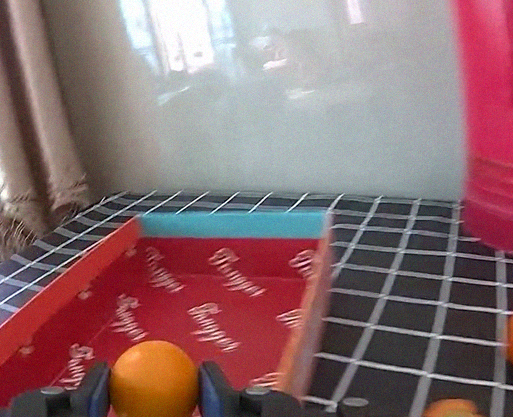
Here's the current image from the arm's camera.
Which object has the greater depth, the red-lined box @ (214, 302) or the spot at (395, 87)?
The spot at (395, 87)

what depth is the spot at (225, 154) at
63.2 cm

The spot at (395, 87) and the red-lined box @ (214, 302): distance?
33.4 cm

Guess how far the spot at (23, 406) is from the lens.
7.4 cm

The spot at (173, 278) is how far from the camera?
38.7 cm

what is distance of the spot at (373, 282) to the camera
35.0 cm

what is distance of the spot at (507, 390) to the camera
21.7 cm

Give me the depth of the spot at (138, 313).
33.9 cm

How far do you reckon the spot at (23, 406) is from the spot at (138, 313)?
27.2 cm

